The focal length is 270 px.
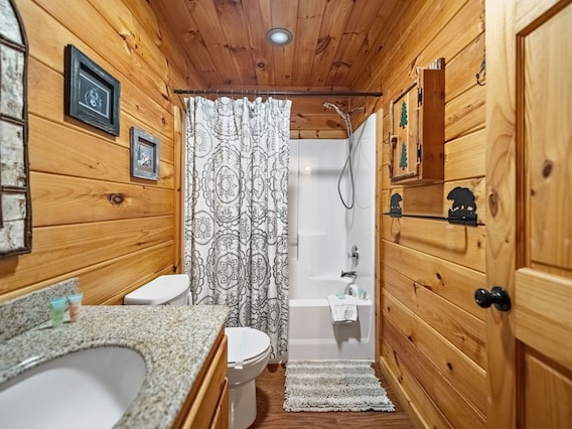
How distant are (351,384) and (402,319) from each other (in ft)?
1.93

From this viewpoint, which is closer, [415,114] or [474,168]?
[474,168]

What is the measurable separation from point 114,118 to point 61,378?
1022 millimetres

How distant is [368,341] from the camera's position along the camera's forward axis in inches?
83.3

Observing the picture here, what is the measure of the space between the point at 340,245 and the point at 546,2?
2.38m

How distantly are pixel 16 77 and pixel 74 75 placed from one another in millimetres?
238

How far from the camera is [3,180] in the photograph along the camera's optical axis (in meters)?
0.73

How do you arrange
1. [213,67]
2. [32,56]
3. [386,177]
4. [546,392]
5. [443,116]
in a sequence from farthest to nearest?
[213,67], [386,177], [443,116], [32,56], [546,392]

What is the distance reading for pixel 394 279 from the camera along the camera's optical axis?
180cm

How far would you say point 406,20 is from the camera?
162 centimetres

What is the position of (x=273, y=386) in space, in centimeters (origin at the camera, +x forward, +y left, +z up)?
(186, 8, -119)

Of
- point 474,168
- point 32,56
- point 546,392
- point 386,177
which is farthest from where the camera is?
point 386,177

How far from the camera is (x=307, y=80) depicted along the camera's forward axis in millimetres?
2661

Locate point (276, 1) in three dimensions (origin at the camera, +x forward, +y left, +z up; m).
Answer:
(1.61, 0.06, 1.27)

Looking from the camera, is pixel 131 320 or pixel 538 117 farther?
pixel 131 320

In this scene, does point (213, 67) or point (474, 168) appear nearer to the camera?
point (474, 168)

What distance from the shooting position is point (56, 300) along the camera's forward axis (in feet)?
2.79

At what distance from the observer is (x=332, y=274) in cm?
282

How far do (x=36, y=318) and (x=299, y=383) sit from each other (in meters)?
1.58

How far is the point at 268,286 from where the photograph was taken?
6.69 ft

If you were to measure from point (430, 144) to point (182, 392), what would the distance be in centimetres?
132

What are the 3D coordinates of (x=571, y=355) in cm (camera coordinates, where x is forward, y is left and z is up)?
(57, -60, -30)

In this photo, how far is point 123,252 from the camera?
1.33 metres
